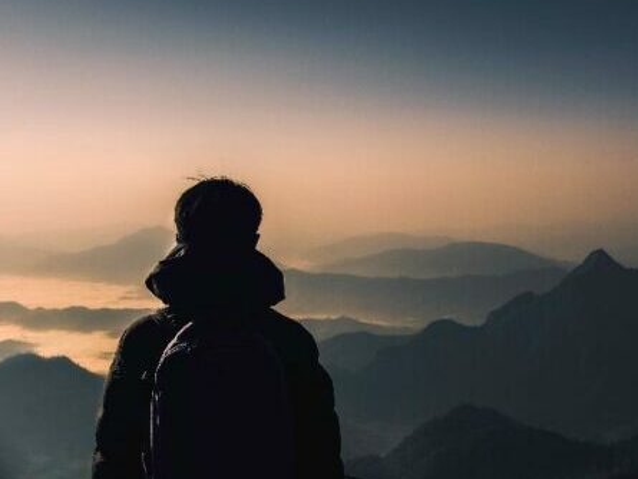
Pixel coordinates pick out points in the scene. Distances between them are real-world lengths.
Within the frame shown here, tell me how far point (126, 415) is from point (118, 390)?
0.39 ft

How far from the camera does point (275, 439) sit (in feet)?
12.9

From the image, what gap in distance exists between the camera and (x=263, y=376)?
12.8 ft

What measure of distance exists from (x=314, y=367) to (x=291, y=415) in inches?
9.9

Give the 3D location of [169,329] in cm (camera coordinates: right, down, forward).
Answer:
(-71, 43, 408)

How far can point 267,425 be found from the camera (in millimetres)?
3921

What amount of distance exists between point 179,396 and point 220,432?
0.24 metres

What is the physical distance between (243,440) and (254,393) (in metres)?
0.21

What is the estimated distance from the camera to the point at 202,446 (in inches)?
152

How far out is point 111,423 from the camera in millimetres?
4018

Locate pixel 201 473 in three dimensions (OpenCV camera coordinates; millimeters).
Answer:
(-524, 1035, 3859)

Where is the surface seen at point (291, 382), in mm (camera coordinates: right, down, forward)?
(-137, 668, 4102)

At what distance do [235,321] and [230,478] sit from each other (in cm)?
68

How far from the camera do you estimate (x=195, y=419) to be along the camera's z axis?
3.83 metres

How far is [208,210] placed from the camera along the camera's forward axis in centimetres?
403

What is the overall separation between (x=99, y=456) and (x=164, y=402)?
1.67 ft

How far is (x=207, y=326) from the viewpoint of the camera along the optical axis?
153 inches

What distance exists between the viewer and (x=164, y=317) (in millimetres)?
4084
